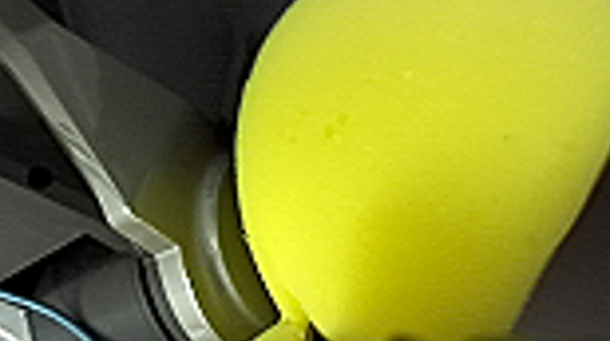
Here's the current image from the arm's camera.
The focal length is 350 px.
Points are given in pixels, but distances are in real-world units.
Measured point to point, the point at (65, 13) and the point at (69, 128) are 11 in apart.
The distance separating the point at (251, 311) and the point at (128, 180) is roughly 3 in.
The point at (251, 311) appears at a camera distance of 6 in.
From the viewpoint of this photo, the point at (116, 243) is 6 in away.
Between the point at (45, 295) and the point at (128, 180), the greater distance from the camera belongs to the point at (45, 295).
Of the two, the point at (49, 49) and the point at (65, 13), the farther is the point at (65, 13).
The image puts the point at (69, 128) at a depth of 5 in.
